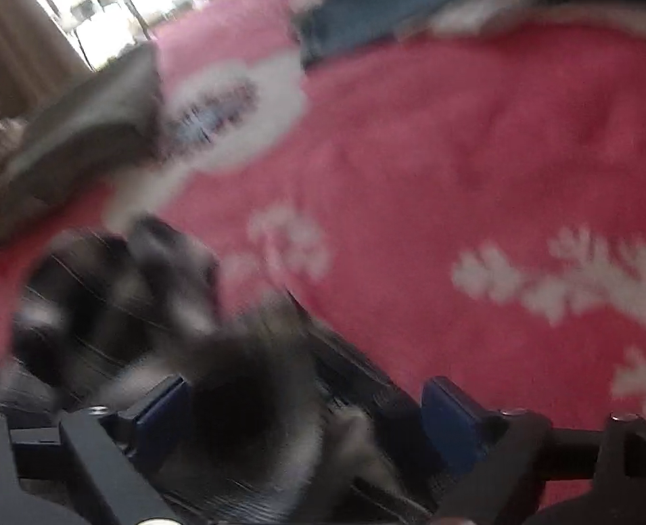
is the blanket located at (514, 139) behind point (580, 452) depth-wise yes
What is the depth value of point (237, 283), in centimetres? 24.4 cm
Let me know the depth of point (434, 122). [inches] 10.5 in
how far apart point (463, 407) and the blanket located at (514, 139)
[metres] 0.181 m
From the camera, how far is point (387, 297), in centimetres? 20.4 cm
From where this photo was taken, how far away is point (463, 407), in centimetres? 9.3 cm
